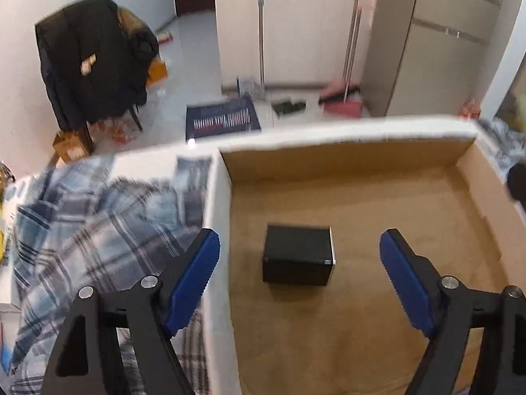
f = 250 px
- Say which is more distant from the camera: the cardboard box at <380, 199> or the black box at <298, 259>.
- The cardboard box
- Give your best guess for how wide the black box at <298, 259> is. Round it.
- 4cm
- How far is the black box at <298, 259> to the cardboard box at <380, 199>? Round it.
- 10cm
